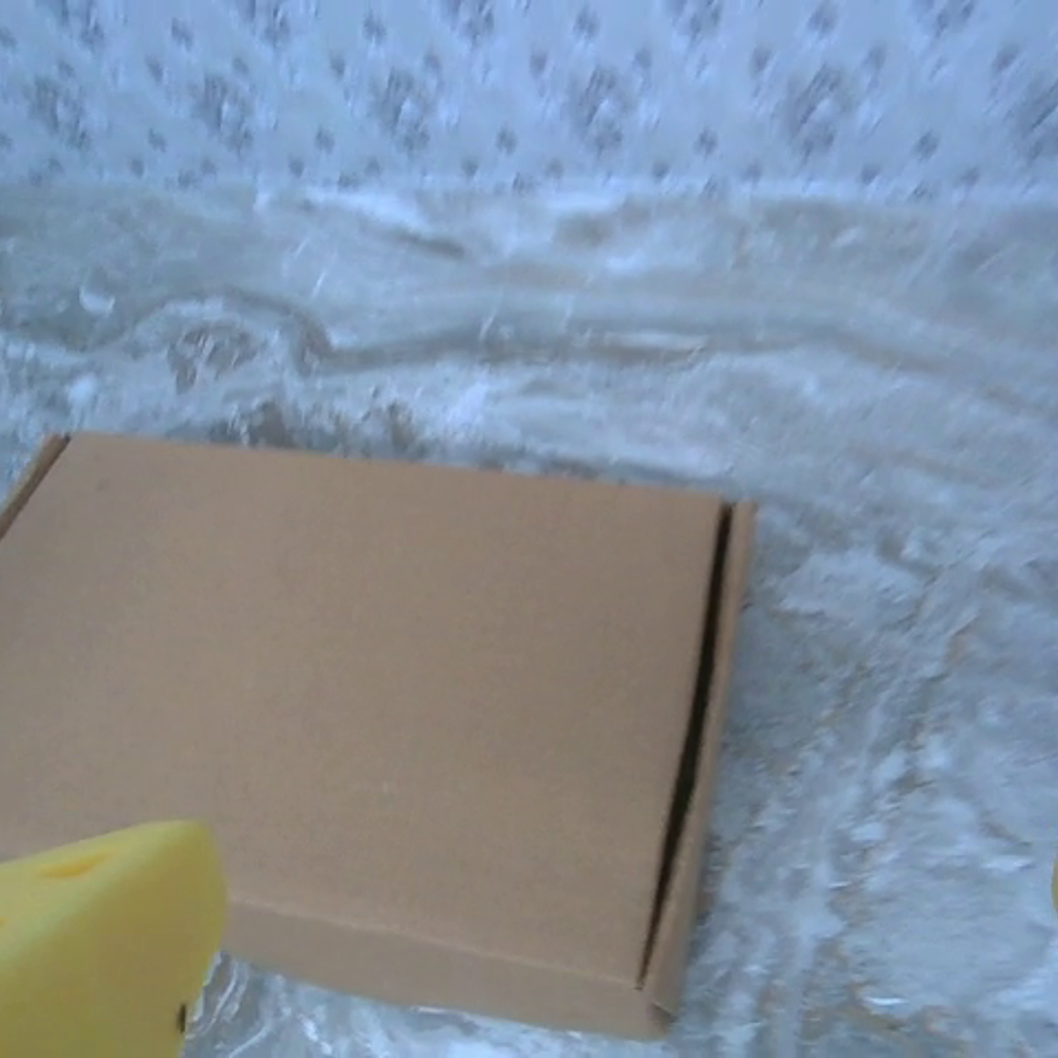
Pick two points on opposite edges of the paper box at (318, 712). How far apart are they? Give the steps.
Actual size: about 17.2 cm
Endpoints: (279, 971), (356, 462)
Size in the image = sqrt((356 - 279)^2 + (971 - 462)^2) = 515 px
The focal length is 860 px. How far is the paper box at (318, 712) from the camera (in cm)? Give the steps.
Distance = focal length * actual size / size in the image = 860 * 17.2 / 515 = 28.7 cm
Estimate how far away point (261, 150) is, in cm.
52.9
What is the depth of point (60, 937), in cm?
7.0
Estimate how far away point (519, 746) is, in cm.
25.3
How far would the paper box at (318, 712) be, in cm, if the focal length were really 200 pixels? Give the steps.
Distance = focal length * actual size / size in the image = 200 * 17.2 / 515 = 6.7 cm
